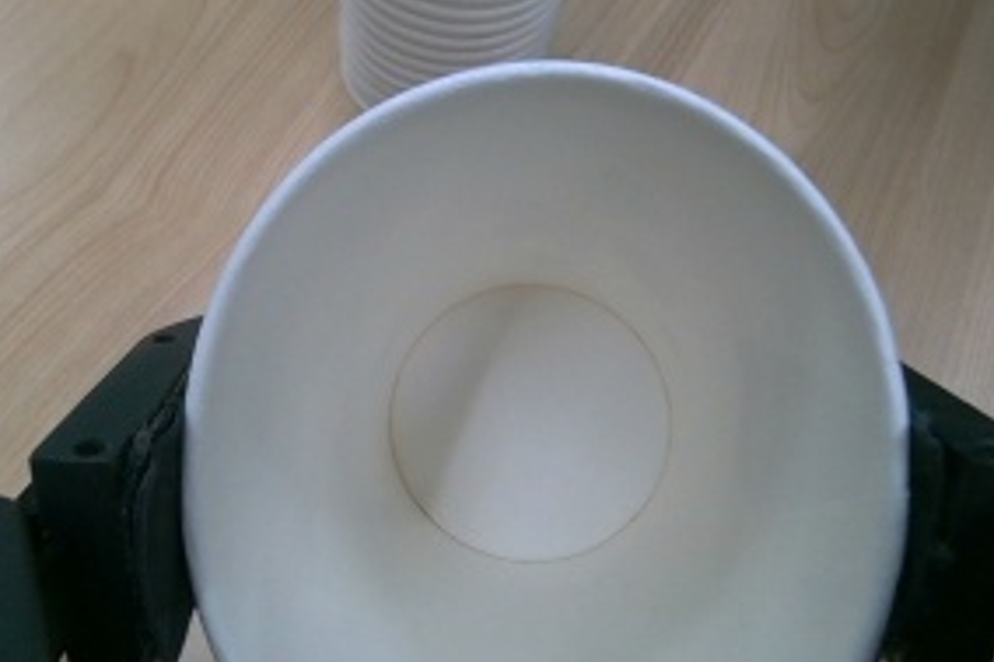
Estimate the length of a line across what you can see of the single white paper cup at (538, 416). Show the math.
Actual size: about 7.1 cm
Opposite edges: (187, 416), (904, 416)
Apparent size = 904 - 187 = 717 px
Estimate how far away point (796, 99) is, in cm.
28.3
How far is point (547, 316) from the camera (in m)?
0.122
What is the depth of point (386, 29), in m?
0.228
